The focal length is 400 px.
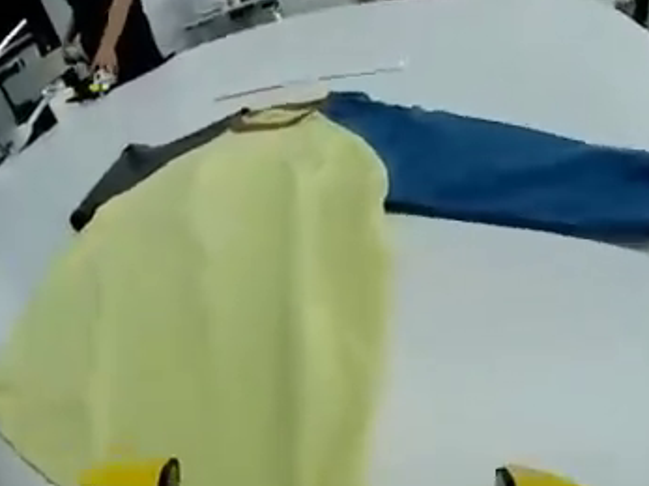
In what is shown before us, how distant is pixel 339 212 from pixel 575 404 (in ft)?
0.578

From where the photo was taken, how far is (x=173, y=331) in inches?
9.13

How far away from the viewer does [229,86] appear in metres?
0.606

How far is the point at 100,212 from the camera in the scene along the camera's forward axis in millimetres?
379

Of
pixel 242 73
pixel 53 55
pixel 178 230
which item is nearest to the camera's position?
pixel 178 230

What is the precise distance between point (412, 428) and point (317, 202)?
16.1 centimetres

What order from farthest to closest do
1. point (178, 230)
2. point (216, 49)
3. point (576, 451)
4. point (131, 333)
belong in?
point (216, 49), point (178, 230), point (131, 333), point (576, 451)

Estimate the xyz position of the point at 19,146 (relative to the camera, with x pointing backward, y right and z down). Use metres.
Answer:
(-1.163, -1.167, -0.404)

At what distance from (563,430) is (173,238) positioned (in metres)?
0.287

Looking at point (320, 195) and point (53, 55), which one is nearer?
point (320, 195)

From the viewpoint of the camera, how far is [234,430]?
0.176 m

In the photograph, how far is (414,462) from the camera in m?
0.143

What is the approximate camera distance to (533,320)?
168mm

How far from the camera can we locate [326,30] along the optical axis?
0.729 metres

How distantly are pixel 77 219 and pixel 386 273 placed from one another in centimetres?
37.6

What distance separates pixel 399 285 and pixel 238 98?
445 millimetres

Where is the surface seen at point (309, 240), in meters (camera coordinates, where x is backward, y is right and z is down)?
(-0.243, -0.009, -0.002)

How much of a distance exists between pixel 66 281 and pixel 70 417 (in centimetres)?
15.3

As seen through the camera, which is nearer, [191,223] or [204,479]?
[204,479]

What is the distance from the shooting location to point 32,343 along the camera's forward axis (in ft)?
0.906

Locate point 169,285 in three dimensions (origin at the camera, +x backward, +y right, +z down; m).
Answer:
(-0.261, -0.109, 0.028)

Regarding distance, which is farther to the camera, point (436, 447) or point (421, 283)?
point (421, 283)

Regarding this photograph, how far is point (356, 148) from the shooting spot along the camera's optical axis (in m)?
0.302
